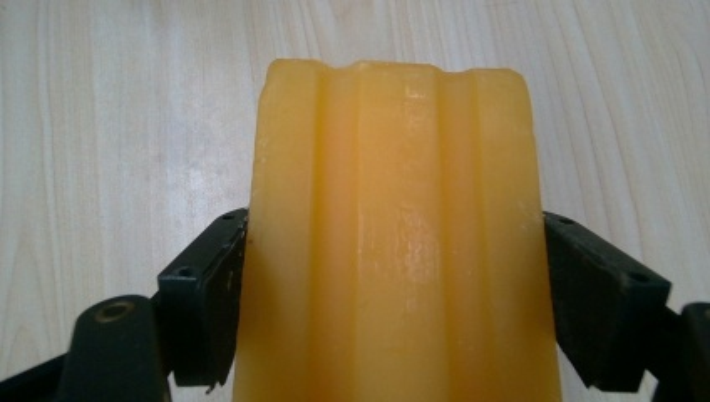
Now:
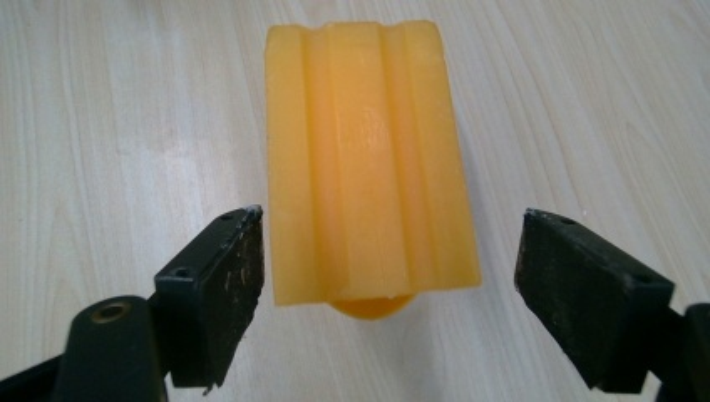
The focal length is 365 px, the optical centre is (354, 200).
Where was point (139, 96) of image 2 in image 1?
[126, 108]
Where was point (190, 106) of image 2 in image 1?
[184, 125]
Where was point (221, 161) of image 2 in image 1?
[217, 199]
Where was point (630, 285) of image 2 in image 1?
on the gripper
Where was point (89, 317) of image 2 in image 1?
on the gripper
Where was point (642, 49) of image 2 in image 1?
out of view
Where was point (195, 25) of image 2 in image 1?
[199, 22]
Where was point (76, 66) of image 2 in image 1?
[54, 64]
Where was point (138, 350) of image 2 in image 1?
on the gripper
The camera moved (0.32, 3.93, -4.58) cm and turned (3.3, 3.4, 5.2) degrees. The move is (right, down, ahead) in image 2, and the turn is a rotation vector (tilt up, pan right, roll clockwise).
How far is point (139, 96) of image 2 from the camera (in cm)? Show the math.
Match in image 1: (126, 108)
Lens distortion: small
Corrected for the turn = (126, 108) rotated by (-3.3, -3.4, -5.2) degrees = (91, 149)
Disparity in y = 149 − 96 = 53 px
Pixels from centre = 149 − 200 = -51 px
Depth = (focal length × move down − pixels from centre × move ahead) / disparity = (365 × 3.93 − (-51) × (-4.58)) / 53 = (1434.45 − 233.58) / 53 = 1200.87 / 53 = 22.7 cm
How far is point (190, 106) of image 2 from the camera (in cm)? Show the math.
Match in image 1: (184, 125)
Lens distortion: small
Corrected for the turn = (184, 125) rotated by (-3.3, -3.4, -5.2) degrees = (153, 162)
Disparity in y = 162 − 106 = 56 px
Pixels from centre = 162 − 200 = -38 px
Depth = (focal length × move down − pixels from centre × move ahead) / disparity = (365 × 3.93 − (-38) × (-4.58)) / 56 = (1434.45 − 174.04) / 56 = 1260.41 / 56 = 22.5 cm
